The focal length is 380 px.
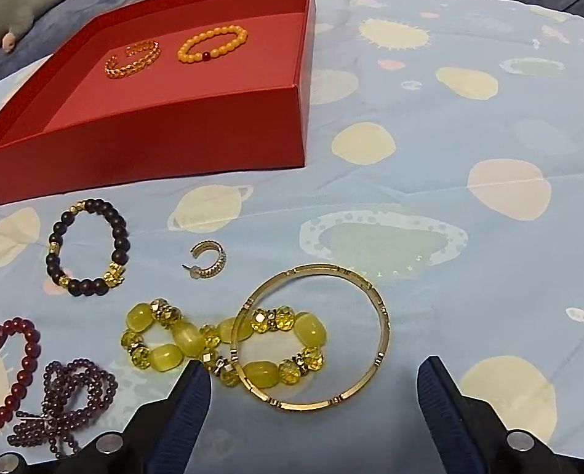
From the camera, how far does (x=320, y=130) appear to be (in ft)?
0.69

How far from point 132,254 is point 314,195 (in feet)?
0.31

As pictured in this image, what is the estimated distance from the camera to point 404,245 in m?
0.16

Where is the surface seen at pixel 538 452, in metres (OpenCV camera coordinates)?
(0.054, 0.046, 0.061)

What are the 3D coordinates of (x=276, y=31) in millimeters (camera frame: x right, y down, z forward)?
(-16, -185, 308)

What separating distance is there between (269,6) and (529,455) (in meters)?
0.39

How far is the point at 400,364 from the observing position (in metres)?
0.13

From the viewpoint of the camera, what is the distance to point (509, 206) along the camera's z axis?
16.4 cm

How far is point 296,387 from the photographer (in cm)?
12.9

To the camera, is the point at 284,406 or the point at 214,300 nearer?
the point at 284,406

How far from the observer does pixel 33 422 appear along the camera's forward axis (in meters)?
0.12

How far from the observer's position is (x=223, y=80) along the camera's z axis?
26.2cm

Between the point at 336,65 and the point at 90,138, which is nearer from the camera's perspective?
the point at 90,138

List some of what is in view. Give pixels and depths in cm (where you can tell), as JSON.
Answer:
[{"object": "orange bead bracelet", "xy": [212, 43]}, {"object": "red tray", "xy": [140, 147], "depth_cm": 18.5}, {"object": "gold bangle", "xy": [312, 338]}, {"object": "gold chain bracelet", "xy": [132, 59]}, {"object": "yellow bead bracelet", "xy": [220, 344]}]

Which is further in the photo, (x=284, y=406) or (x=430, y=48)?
(x=430, y=48)

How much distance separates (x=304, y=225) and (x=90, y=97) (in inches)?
10.11

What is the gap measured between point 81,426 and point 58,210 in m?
0.14

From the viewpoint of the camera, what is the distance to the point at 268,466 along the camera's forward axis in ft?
0.37
